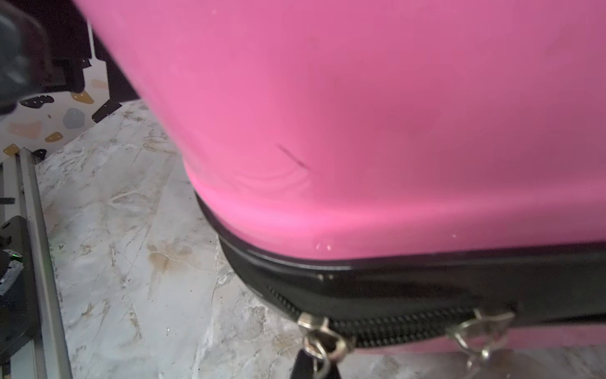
[request] What's the depth of the spot at pixel (147, 377) in this frame?
[reply] 21.3cm.
[request] Quick one: depth of the spot at pixel (259, 326)?
[reply] 21.1cm.
[request] Can you tell how far the spot at pixel (160, 265) is from the camera?
[reply] 27.6cm.
[request] Quick one: depth of the spot at pixel (380, 375)?
[reply] 16.9cm.
[request] Along the viewing direction, how far away is the spot at pixel (111, 124)?
[reply] 49.3cm.
